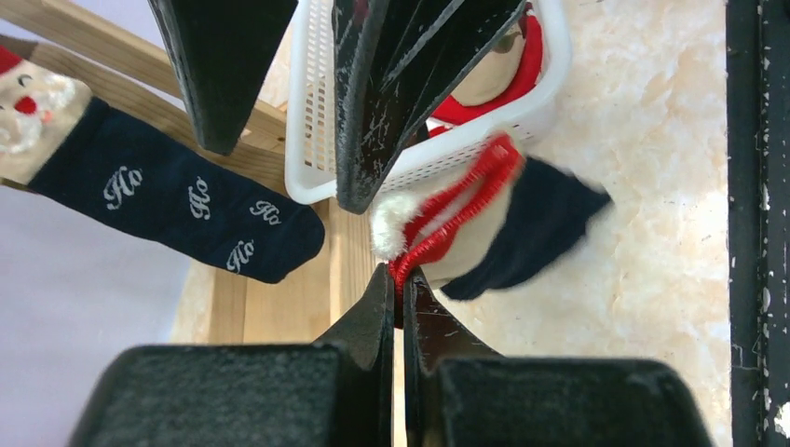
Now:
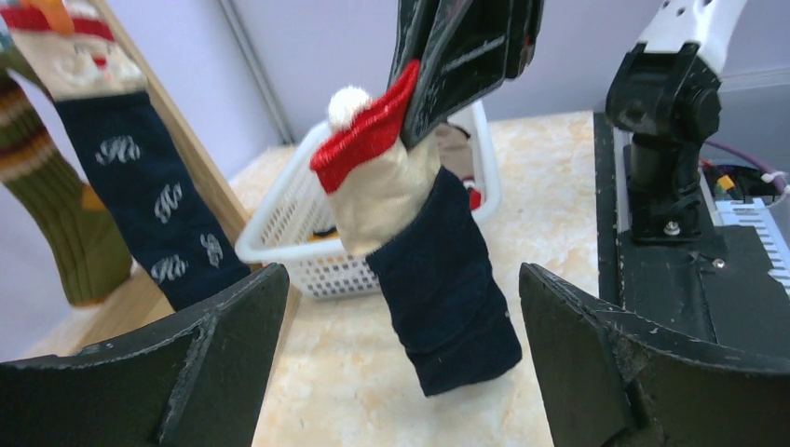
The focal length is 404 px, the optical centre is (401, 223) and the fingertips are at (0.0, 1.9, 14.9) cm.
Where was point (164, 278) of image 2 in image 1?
[240, 265]
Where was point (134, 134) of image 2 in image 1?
[123, 160]
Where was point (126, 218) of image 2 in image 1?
[175, 240]
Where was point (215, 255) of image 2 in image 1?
[272, 214]
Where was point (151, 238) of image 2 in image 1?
[208, 240]
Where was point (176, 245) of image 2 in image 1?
[232, 231]
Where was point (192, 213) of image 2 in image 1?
[228, 193]
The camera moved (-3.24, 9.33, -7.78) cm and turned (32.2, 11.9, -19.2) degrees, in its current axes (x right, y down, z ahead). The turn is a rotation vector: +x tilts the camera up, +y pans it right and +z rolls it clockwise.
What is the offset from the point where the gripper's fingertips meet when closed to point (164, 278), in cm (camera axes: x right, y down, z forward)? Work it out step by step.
In image 1: (240, 265)
Lens distortion: small
Corrected for the turn = (240, 265) rotated by (-32.2, -11.9, 19.2) degrees = (26, 457)
Shift in y = 457 − 278 = 179 px
Pixels from centre = 457 − 223 = 234 px
Depth = (focal length × move down − pixels from centre × move ahead) / shift = (404 × 9.33 − 234 × (-7.78)) / 179 = (3769.32 − (-1820.52)) / 179 = 5589.84 / 179 = 31.2 cm
Right of the camera ≈ -18.5 cm
Down from the camera ≈ 4.3 cm
Offset = (right, down, depth) − fingertips = (-18.5, 4.3, 31.2) − (0.0, 1.9, 14.9) = (-18.5, 2.4, 16.3) cm
Between the fingers? no
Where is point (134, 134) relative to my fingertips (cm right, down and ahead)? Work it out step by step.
In image 1: (123, 160)
Lens distortion: small
Corrected for the turn = (123, 160) rotated by (-32.2, -11.9, 19.2) degrees = (-20, 276)
Shift in x = -20 − 134 = -154 px
Pixels from centre = -20 − 401 = -421 px
Depth = (focal length × move right − pixels from centre × move ahead) / shift = (404 × (-3.24) − (-421) × (-7.78)) / (-154) = (-1308.96 − 3275.38) / (-154) = -4584.34 / (-154) = 29.8 cm
Right of the camera ≈ -20.0 cm
Down from the camera ≈ -6.7 cm
Offset = (right, down, depth) − fingertips = (-20.0, -6.7, 29.8) − (0.0, 1.9, 14.9) = (-20.0, -8.6, 14.9) cm
Between the fingers? no
